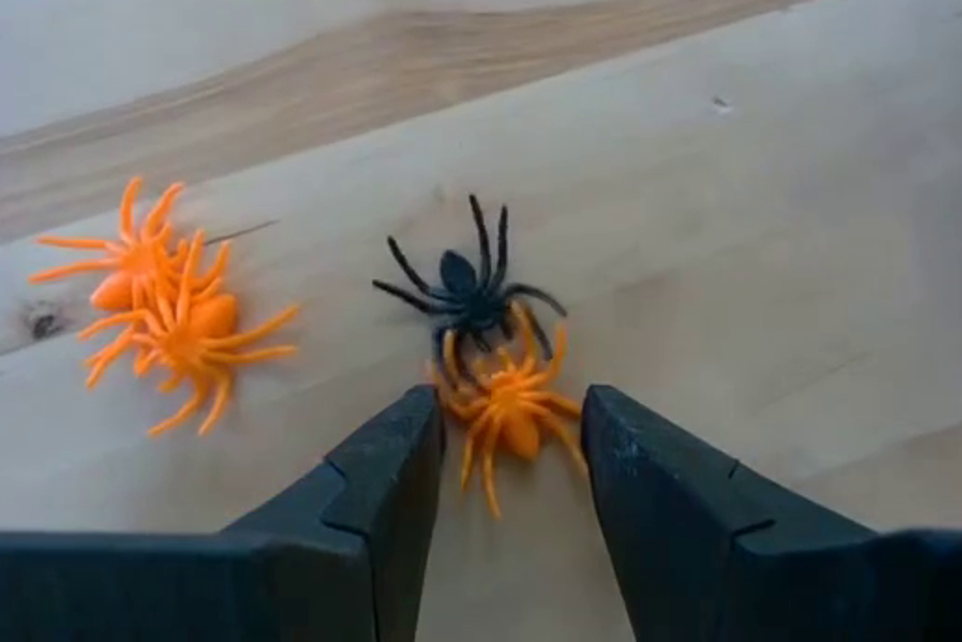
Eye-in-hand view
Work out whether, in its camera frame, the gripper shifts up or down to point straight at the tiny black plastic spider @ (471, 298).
up
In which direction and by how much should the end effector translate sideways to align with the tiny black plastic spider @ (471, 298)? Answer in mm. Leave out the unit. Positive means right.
-9
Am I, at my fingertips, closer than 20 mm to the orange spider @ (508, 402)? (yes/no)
Yes.
